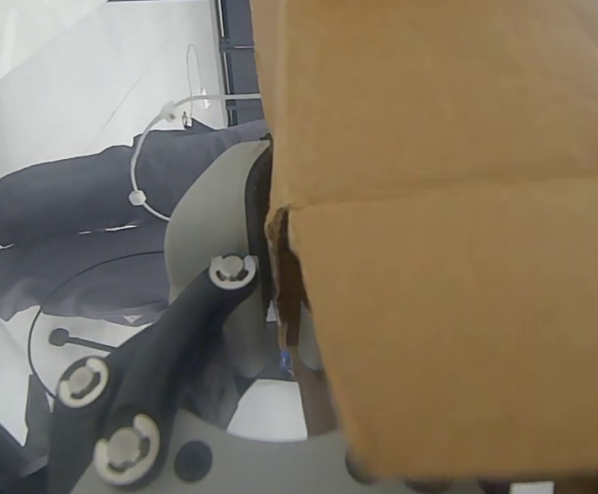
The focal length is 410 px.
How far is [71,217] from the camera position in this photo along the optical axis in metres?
0.89

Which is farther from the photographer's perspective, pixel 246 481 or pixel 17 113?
pixel 17 113

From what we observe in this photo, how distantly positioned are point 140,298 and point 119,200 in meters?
0.23

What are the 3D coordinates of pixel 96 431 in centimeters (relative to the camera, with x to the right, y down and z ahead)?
(-3.4, 3.1, 6.9)

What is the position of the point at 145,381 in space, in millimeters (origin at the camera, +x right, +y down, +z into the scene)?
(-26, 23, 71)

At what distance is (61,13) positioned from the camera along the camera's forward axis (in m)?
0.32

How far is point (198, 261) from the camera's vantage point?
0.10 metres

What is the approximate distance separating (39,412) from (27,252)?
0.35 metres

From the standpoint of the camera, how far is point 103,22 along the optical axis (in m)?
1.70

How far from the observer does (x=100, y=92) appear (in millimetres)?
1747

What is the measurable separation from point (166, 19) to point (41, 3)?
2748mm

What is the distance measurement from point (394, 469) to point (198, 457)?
0.03m

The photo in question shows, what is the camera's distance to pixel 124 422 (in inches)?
2.60

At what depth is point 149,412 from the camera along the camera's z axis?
6.7 centimetres

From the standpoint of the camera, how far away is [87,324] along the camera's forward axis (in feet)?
5.19

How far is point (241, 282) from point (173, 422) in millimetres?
29

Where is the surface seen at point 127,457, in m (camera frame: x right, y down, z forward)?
(-0.025, 0.031, 0.061)

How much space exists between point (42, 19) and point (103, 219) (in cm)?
64.5

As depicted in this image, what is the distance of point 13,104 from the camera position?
1.17 m
